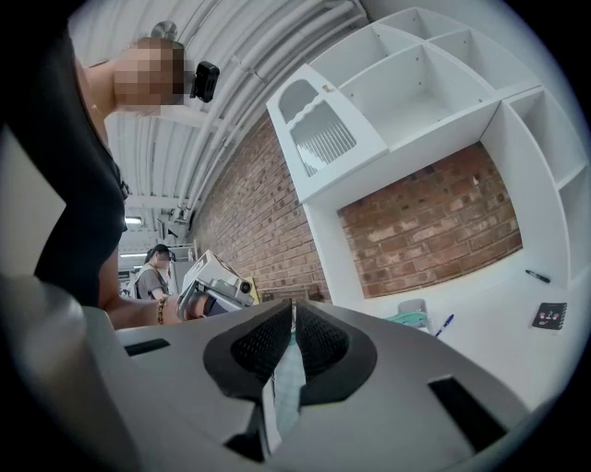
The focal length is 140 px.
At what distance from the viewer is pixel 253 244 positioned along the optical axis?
1210 millimetres

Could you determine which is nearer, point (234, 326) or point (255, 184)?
point (234, 326)

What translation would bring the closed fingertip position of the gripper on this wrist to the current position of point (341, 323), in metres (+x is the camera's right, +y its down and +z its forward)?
(0.033, -0.002, -0.038)

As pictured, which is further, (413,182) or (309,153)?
(413,182)

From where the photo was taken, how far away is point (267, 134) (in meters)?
1.088

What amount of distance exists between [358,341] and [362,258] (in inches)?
25.51

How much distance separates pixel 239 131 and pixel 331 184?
1544mm

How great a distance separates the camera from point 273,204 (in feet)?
3.356

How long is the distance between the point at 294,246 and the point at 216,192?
1669mm

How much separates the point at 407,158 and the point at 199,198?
3.011 meters

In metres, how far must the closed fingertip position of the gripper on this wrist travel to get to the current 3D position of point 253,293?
1.222

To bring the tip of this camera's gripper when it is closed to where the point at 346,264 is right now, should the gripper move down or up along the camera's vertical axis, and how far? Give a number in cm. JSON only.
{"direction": "down", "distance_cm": 7.1}

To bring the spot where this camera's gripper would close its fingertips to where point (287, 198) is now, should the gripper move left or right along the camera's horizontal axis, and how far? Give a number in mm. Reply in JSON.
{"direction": "left", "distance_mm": 49}

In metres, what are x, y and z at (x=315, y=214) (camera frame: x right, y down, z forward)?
(0.067, -0.065, 0.477)

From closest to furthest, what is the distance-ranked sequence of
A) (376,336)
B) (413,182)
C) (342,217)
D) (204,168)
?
(376,336) < (413,182) < (342,217) < (204,168)

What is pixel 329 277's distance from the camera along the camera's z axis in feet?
1.338

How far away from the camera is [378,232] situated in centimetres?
57.8

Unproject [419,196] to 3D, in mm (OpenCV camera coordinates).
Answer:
(513, -150, 456)

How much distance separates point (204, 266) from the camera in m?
0.165

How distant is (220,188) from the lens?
176.2 centimetres

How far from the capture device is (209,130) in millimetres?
1218

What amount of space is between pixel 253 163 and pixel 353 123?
3.634 feet

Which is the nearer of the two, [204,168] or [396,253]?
[396,253]

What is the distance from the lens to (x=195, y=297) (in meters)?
0.148

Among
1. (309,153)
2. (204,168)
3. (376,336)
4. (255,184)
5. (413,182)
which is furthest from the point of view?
(204,168)

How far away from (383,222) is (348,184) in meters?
0.289

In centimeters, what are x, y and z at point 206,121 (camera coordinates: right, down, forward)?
(-94.3, -118.0, 108.0)
